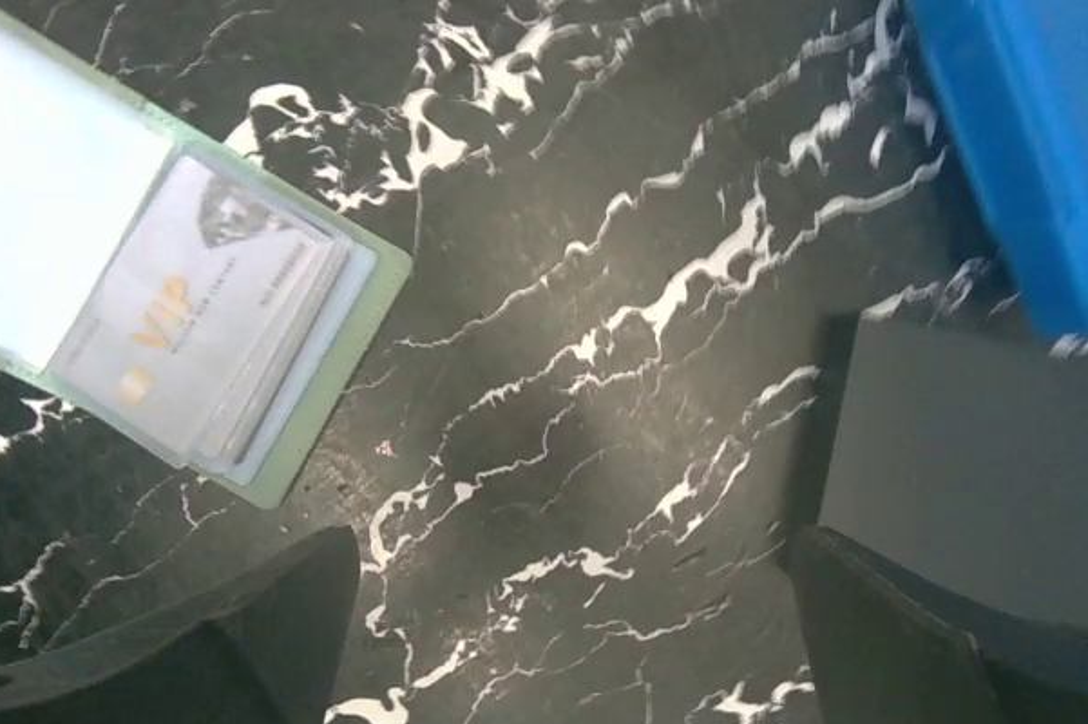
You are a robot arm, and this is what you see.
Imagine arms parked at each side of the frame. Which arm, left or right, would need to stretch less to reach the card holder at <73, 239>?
left
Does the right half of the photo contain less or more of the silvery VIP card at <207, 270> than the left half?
less
